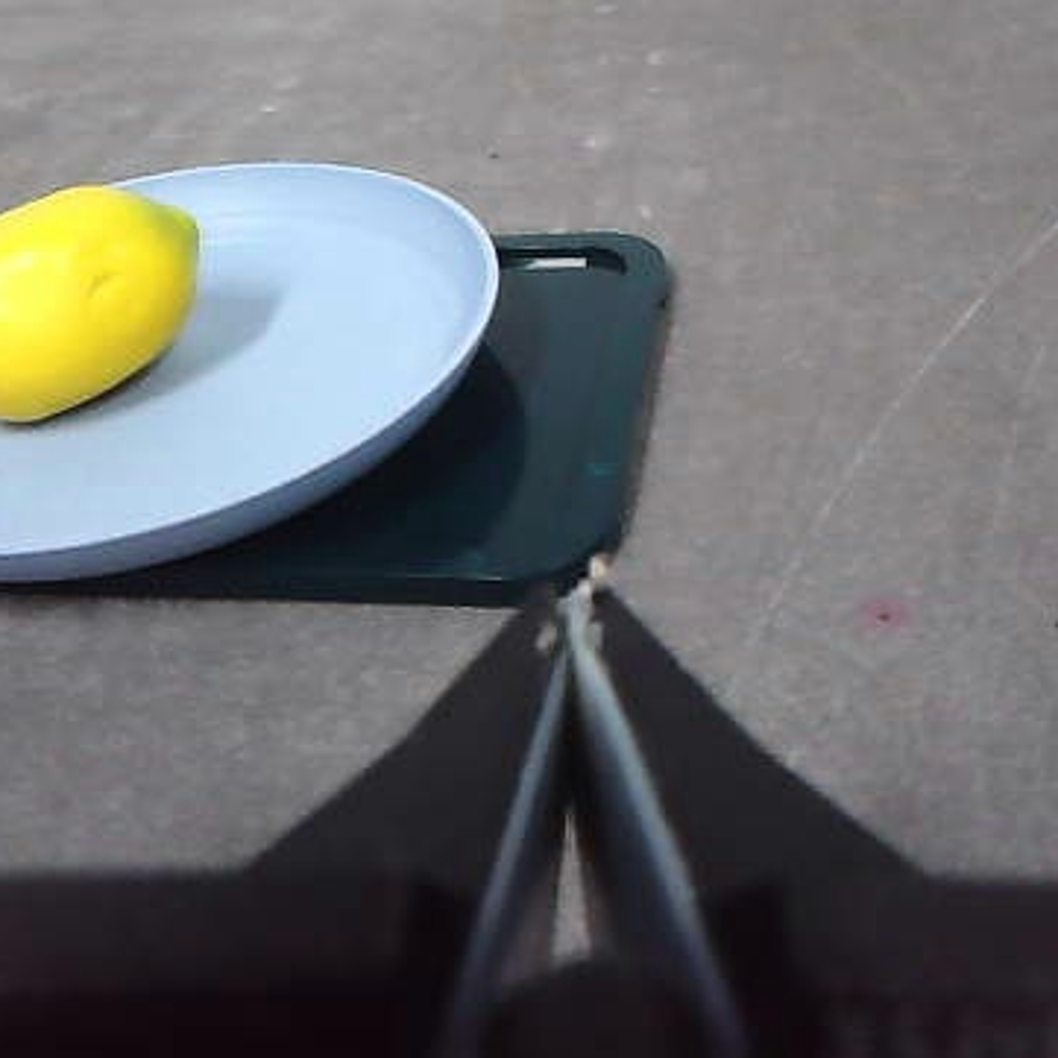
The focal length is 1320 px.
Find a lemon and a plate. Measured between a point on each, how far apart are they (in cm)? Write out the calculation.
Lemon: at (68, 288), depth ≈ 34.4 cm
Plate: at (344, 309), depth ≈ 40.3 cm
Gap across the image ≈ 6.1 cm
Depth gap = 40.3 − 34.4 = 5.9 cm
Distance = √(gap across the image² + depth gap²) = √(6.1² + 5.9²) = 8.5 cm
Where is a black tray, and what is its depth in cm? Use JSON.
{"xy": [493, 508], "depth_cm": 32.6}
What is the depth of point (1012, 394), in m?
0.348
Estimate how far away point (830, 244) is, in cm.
42.3
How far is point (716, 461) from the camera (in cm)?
33.9
